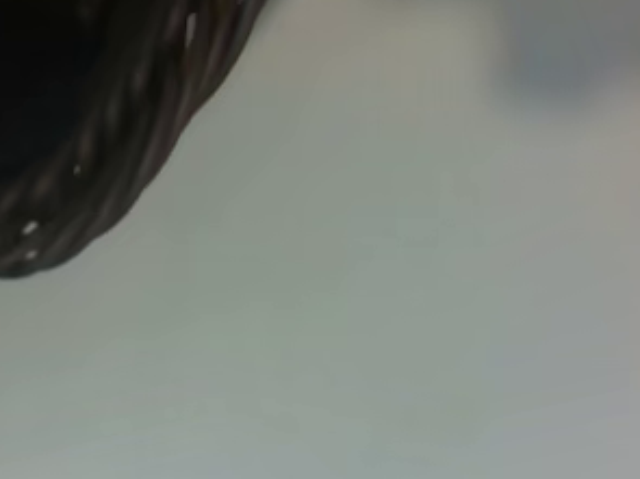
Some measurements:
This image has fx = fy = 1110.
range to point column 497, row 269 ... 210 mm
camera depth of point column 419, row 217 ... 211 mm
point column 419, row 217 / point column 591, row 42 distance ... 45 mm
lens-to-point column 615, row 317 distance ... 210 mm
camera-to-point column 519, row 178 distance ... 212 mm
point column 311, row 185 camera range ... 211 mm
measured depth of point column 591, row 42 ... 214 mm
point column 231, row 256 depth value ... 209 mm
